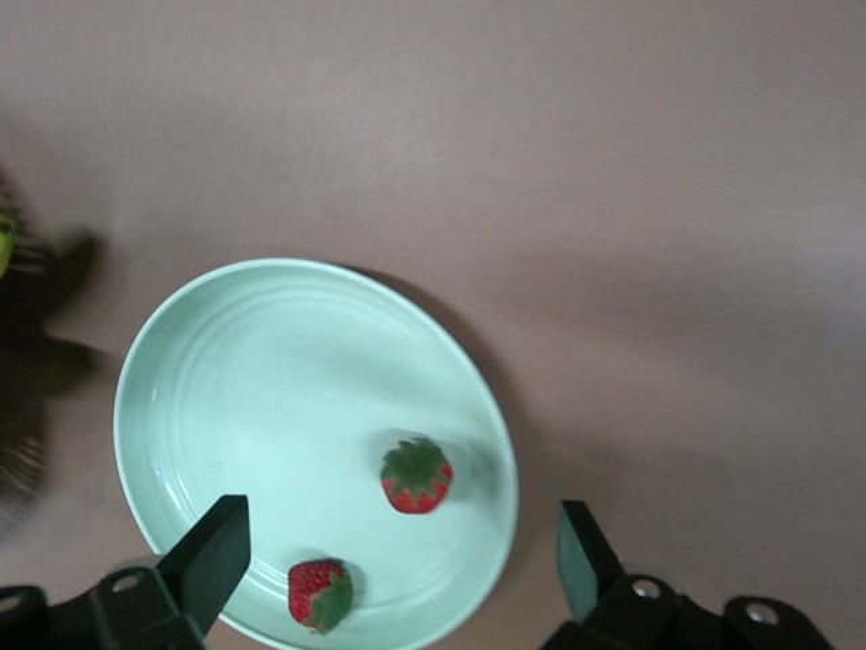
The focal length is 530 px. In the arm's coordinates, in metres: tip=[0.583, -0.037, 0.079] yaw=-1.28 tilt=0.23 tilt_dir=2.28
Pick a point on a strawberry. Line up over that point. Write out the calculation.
Strawberry: pixel (416, 474)
Where the gripper would land: (451, 435)
Error right in the image ~ -0.011 m
Error up in the image ~ -0.010 m
Image right, in the arm's axes = (cos(yaw), sin(yaw)) = (cos(-1.28), sin(-1.28)) = (0.287, -0.958)
Image up, in the arm's axes = (-sin(yaw), cos(yaw)) = (0.958, 0.287)
Move = error right * image right + error up * image up = -0.011 * (0.287, -0.958) + (-0.010) * (0.958, 0.287) = (-0.013, 0.008) m
New position = tip + move = (0.583, -0.037) + (-0.013, 0.008) = (0.570, -0.029) m
Length of the move = sqrt((-0.013)**2 + 0.008**2) = 0.015 m
Lined up before moving (within 0.02 m)? 0.015 < 0.02, so yes
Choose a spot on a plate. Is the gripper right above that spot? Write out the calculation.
Plate: pixel (275, 378)
Where the gripper would land: (451, 435)
Error right in the image ~ -0.088 m
Error up in the image ~ 0.022 m
Image right, in the arm's axes = (cos(yaw), sin(yaw)) = (cos(-1.28), sin(-1.28)) = (0.287, -0.958)
Image up, in the arm's axes = (-sin(yaw), cos(yaw)) = (0.958, 0.287)
Move = error right * image right + error up * image up = -0.088 * (0.287, -0.958) + 0.022 * (0.958, 0.287) = (-0.004, 0.091) m
New position = tip + move = (0.583, -0.037) + (-0.004, 0.091) = (0.579, 0.054) m
Length of the move = sqrt((-0.004)**2 + 0.091**2) = 0.091 m
Lined up (within 0.02 m)? 0.091 >= 0.02, so no
